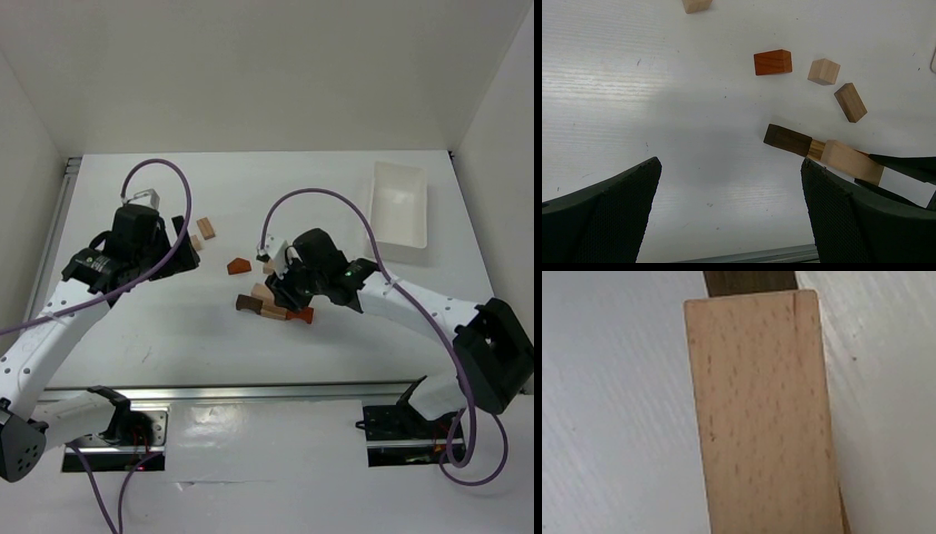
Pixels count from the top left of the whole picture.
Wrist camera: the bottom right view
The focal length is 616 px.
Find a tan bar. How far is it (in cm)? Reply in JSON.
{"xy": [763, 480], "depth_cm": 13.7}
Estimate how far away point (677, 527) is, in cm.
23.9
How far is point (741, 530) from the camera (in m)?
0.137
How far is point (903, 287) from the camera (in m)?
0.229
